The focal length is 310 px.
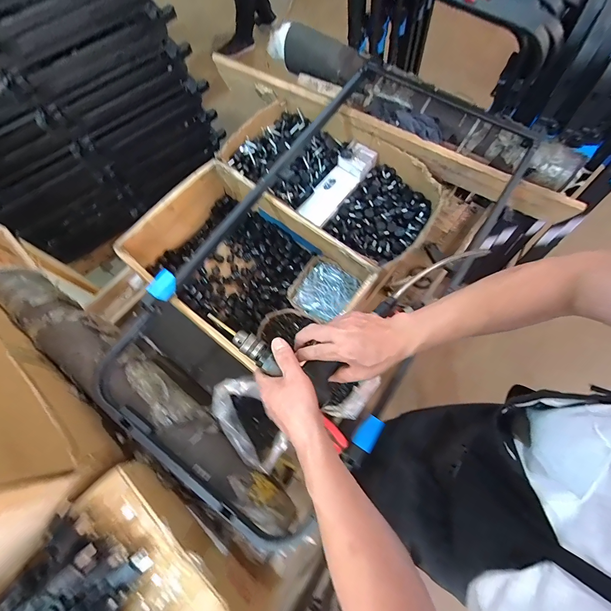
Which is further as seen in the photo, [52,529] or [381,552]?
[52,529]

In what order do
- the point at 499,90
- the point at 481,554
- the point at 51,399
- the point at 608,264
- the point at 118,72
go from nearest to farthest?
the point at 481,554 < the point at 608,264 < the point at 51,399 < the point at 499,90 < the point at 118,72

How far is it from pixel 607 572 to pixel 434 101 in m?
0.93

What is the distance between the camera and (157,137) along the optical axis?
1.36 m

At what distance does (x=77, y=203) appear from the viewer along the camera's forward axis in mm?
1485

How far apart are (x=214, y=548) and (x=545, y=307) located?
2.043 ft

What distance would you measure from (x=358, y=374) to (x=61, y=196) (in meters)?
1.67

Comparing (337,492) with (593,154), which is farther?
(593,154)

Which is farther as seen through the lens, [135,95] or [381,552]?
[135,95]

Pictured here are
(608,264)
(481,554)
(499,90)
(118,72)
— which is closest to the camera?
(481,554)

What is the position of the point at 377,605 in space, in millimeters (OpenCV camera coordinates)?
(75, 309, 319)

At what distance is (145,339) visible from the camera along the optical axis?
0.88 meters

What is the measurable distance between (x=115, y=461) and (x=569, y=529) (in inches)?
25.59

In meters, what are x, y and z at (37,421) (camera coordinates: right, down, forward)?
(-0.411, 0.177, 0.474)

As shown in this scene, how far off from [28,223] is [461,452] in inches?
76.26

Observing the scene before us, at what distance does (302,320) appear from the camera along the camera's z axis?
2.493 feet

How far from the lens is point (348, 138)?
0.92m

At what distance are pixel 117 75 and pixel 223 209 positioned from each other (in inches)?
28.82

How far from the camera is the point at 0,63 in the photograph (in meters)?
0.90

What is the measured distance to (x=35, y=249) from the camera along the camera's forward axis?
1033 mm

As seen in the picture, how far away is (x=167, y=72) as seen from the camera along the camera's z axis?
1184 mm

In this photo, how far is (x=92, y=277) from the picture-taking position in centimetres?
159.4

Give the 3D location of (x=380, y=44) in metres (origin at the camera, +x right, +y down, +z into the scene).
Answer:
(0.253, -0.881, 1.042)
